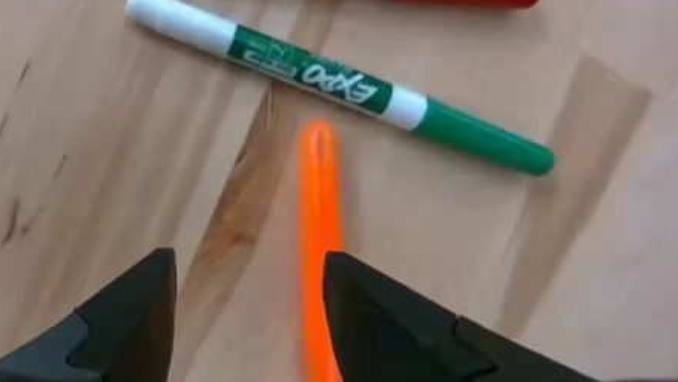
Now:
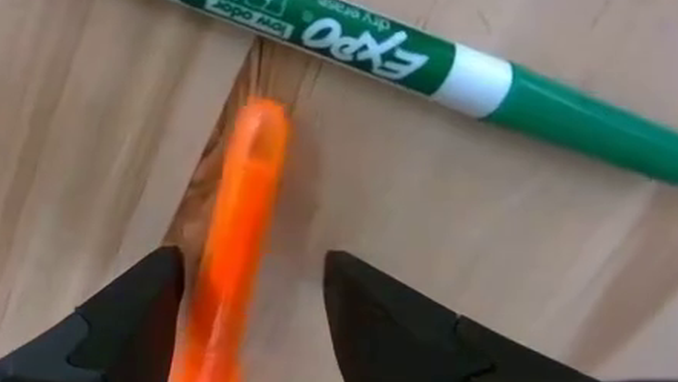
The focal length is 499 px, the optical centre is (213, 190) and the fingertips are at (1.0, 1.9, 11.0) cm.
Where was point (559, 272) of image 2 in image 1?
[479, 250]
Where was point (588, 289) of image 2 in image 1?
[501, 264]
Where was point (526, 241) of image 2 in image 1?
[453, 225]
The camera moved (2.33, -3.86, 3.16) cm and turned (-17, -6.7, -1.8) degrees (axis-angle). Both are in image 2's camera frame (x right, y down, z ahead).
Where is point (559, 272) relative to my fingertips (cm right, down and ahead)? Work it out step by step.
In image 1: (479, 250)
Lens distortion: small
With the camera's turn undone = (479, 250) rotated by (17, 6.7, 1.8) degrees = (562, 110)
Disparity in y = 110 - 272 = -162 px
Pixels from centre = 110 - 190 = -80 px
Depth = (focal length · move down - pixels from centre · move ahead) / disparity = (499 · (-3.86) - (-80) · 3.16) / (-162) = (-1926.14 - (-252.8)) / (-162) = -1673.34 / (-162) = 10.3 cm
Right of the camera = (x - centre x) · depth / focal length = (559 - 213) · 10.3 / 499 = 7.1 cm
Down from the camera = (y - centre y) · depth / focal length = (272 - 190) · 10.3 / 499 = 1.7 cm
From the fingertips = (right, down, depth) - fingertips = (7.1, 1.7, 10.3) - (1.0, 1.9, 11.0) = (6.1, -0.2, -0.7) cm
Between the fingers? no
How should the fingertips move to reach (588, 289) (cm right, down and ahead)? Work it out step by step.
In image 1: (501, 264)
Lens distortion: small
With the camera's turn undone = (501, 264) rotated by (17, 6.7, 1.8) degrees = (584, 125)
Disparity in y = 125 - 289 = -164 px
Pixels from centre = 125 - 190 = -65 px
Depth = (focal length · move down - pixels from centre · move ahead) / disparity = (499 · (-3.86) - (-65) · 3.16) / (-164) = (-1926.14 - (-205.4)) / (-164) = -1720.74 / (-164) = 10.5 cm
Right of the camera = (x - centre x) · depth / focal length = (588 - 213) · 10.5 / 499 = 7.9 cm
Down from the camera = (y - centre y) · depth / focal length = (289 - 190) · 10.5 / 499 = 2.1 cm
From the fingertips = (right, down, depth) - fingertips = (7.9, 2.1, 10.5) - (1.0, 1.9, 11.0) = (6.9, 0.2, -0.5) cm
Between the fingers? no
